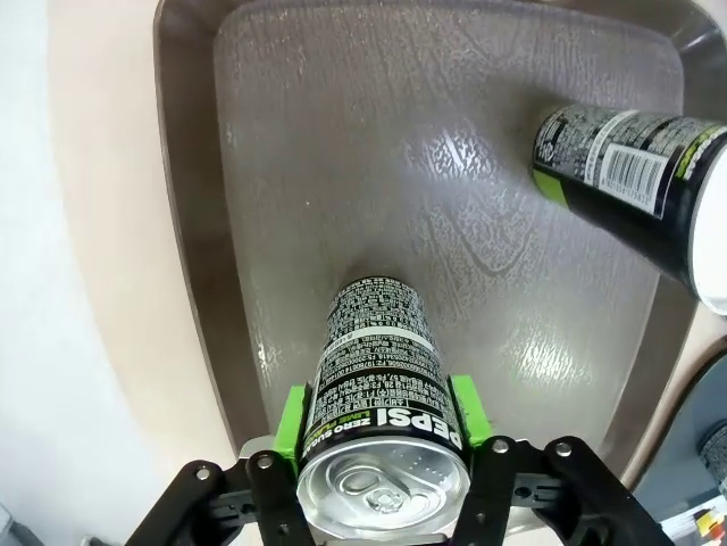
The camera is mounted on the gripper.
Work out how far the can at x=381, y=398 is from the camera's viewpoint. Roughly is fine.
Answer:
0.11 metres
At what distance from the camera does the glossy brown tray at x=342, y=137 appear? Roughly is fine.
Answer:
0.18 metres
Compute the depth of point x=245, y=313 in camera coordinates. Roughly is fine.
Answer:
0.22 metres
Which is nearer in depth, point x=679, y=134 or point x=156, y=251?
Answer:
Point x=679, y=134
